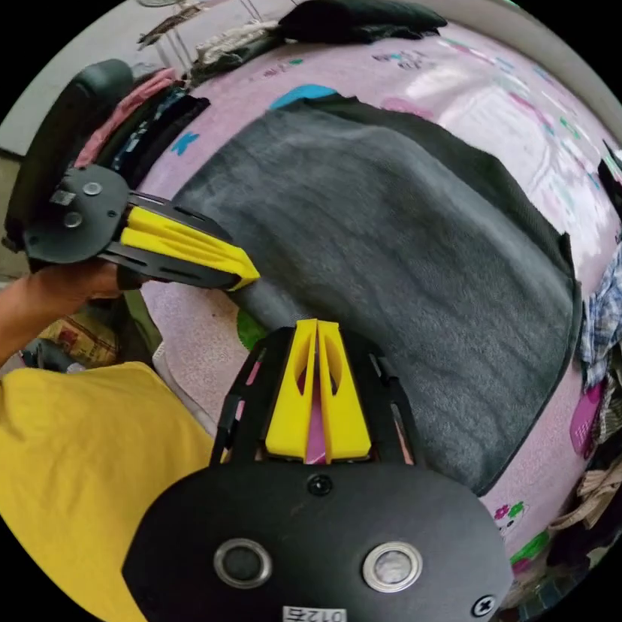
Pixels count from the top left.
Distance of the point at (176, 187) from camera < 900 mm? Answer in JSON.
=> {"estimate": true}
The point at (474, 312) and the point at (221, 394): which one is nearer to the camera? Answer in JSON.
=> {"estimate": "point at (474, 312)"}
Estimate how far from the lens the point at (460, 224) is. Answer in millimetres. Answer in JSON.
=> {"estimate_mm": 192}
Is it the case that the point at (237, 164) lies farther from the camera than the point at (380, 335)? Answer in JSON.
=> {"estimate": true}
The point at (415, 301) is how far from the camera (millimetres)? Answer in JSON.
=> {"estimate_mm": 203}
